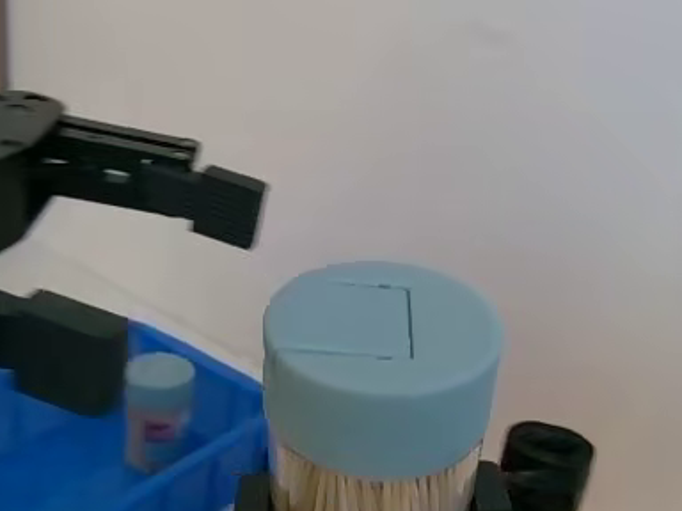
Prompt: Point to a jar. Don't guess: give "null" if it isn't shown.
Response: (377, 439)

